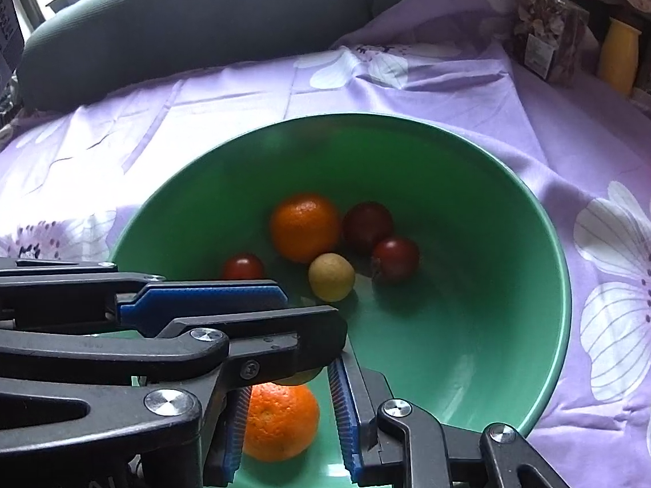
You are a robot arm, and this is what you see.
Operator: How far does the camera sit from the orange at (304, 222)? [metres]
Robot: 0.200m.
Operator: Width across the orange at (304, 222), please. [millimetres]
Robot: 42mm.
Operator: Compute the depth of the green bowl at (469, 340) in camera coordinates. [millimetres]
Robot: 158mm.
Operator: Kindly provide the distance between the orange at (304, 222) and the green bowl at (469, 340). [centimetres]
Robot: 11.1cm.
